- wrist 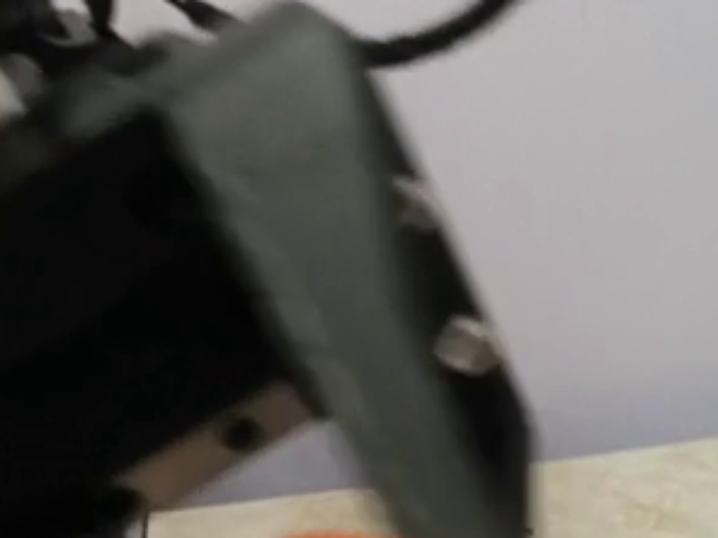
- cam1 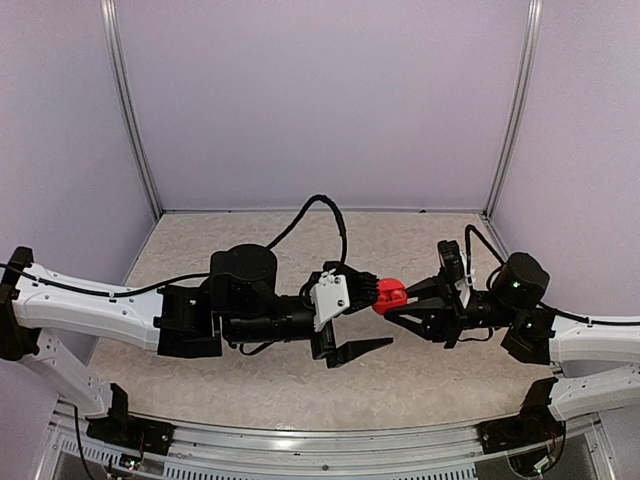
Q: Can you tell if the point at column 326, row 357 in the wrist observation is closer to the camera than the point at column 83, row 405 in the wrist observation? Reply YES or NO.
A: YES.
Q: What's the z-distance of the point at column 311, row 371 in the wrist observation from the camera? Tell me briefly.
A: Depth: 0.107 metres.
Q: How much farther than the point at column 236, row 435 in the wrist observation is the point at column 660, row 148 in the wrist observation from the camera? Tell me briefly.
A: 0.639 metres, approximately.
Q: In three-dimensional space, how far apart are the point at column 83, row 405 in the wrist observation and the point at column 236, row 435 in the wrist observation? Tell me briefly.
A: It comes to 0.023 metres.
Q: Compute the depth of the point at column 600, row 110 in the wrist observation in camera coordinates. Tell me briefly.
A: 0.794 metres.
